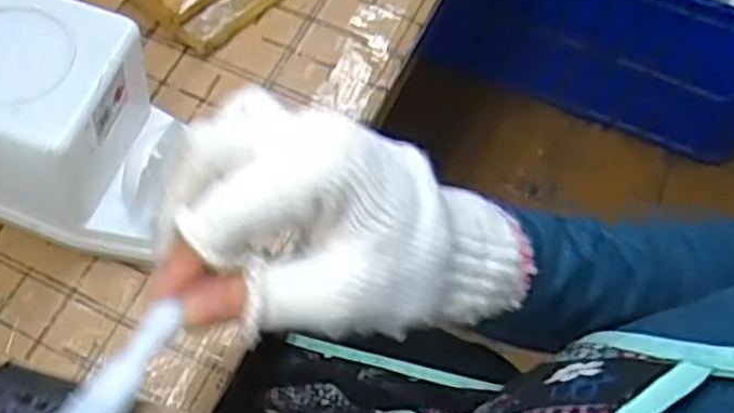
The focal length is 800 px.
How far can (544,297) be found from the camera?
0.34m

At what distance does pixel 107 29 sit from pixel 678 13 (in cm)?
117.8

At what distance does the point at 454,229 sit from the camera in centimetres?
30.8

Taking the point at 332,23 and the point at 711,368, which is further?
the point at 332,23

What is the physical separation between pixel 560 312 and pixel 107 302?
0.804 feet

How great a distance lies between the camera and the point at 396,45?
1.907 ft

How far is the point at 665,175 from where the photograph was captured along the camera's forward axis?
5.272 ft

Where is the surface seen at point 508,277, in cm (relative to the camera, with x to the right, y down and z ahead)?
(5.0, 2.8, 32.2)

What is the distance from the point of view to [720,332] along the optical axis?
257 millimetres

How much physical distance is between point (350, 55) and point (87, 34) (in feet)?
0.67

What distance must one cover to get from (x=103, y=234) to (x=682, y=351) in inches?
11.96

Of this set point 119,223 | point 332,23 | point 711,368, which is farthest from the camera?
point 332,23

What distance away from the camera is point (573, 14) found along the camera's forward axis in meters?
1.47

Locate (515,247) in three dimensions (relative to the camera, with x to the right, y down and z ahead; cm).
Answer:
(5.3, 1.7, 32.8)

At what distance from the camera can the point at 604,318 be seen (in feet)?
1.18

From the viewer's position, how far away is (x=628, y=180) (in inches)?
62.91

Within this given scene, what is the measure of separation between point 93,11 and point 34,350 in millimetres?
192

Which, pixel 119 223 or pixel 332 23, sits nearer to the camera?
pixel 119 223

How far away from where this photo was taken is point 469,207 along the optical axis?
32.7 centimetres

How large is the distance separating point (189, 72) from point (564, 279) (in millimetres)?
302

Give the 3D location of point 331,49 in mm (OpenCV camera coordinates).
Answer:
(-29, -107, 565)

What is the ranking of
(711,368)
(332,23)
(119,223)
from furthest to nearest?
1. (332,23)
2. (119,223)
3. (711,368)
